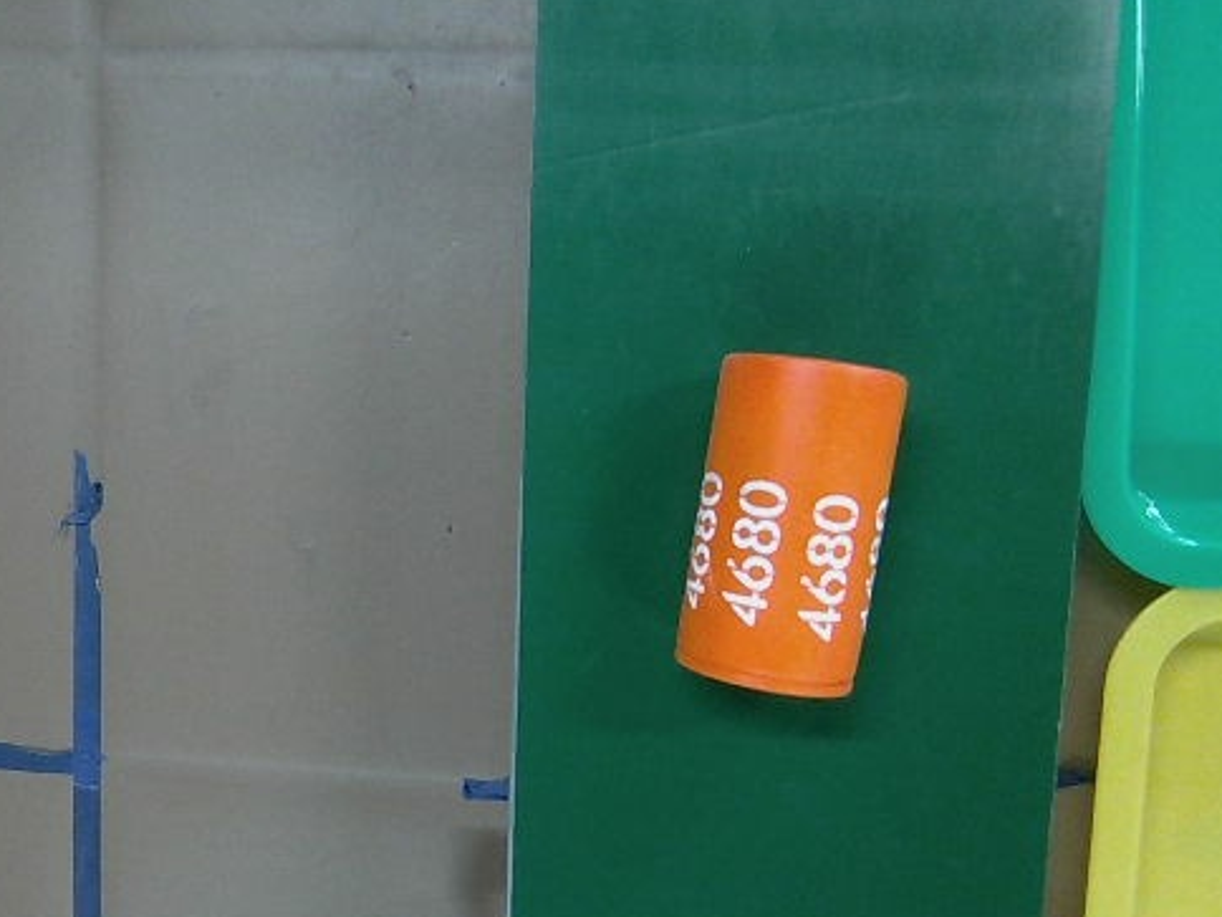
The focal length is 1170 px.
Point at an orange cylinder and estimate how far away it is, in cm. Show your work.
Position in the image: (809, 425)
Edge pixels: (760, 687), (818, 359)
Apparent size = √((818 - 760)² + (687 - 359)²) = 333 px
Actual size ≈ 8.3 cm
Depth = focal length × actual size / apparent size = 1170 × 8.3 / 333 = 29.2 cm
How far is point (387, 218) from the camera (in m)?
0.390
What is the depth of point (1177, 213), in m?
0.361
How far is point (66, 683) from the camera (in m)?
0.422
